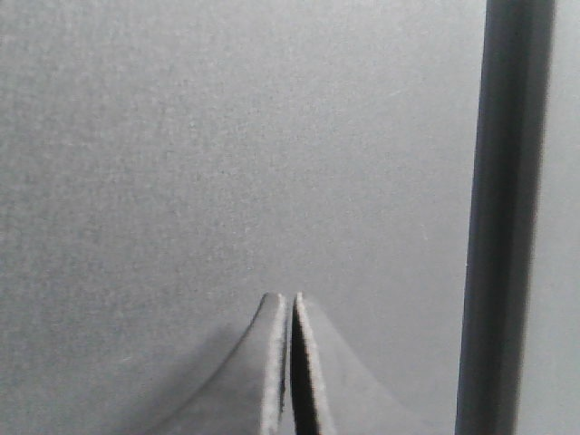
[request] Give the depth of the point at column 58, row 191 relative to the camera.
[reply] Maybe 10.8 cm.
[request] Give the depth of the point at column 304, row 253 relative to the camera.
[reply] Maybe 16.7 cm.
[request] Give the depth of the point at column 367, row 410 relative to the camera.
[reply] Maybe 6.7 cm.
[request] Give the depth of the point at column 303, row 411 relative to the camera.
[reply] Maybe 7.9 cm.
[request] Give the depth of the point at column 86, row 105 relative to the camera.
[reply] Maybe 11.1 cm.
